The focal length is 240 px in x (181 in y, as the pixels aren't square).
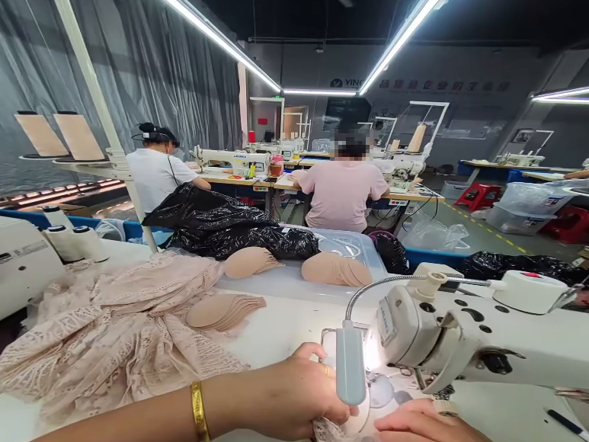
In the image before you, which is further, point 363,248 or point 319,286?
point 363,248

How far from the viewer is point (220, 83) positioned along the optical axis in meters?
4.30

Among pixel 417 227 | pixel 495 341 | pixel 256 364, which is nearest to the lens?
pixel 495 341

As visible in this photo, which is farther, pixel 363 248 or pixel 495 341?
pixel 363 248

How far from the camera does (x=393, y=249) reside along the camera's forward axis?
25.48 inches

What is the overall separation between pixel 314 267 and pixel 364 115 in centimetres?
570.9

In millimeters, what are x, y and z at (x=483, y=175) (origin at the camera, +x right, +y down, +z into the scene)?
(3428, -1065, 4612)

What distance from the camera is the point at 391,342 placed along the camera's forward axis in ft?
0.69

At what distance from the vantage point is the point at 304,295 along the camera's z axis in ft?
1.57

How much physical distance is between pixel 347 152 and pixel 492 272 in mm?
1088

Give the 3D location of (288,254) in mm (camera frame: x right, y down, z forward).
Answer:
(-15, 109, 558)

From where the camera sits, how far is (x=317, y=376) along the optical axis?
233mm

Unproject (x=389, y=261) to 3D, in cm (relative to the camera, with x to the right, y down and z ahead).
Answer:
(25.5, 14.9, 63.5)

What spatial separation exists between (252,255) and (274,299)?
13.5 cm

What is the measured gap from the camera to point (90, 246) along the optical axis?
521mm

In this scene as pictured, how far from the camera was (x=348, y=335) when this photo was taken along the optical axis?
234mm

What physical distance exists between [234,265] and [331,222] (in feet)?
2.80

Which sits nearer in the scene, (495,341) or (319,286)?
(495,341)

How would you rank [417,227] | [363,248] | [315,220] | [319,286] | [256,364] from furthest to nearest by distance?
[417,227] → [315,220] → [363,248] → [319,286] → [256,364]

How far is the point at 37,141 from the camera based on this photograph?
19.79 inches

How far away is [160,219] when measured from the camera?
1.668 ft

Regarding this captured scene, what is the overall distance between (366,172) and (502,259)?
0.77 metres

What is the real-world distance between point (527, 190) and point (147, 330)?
137.14 inches
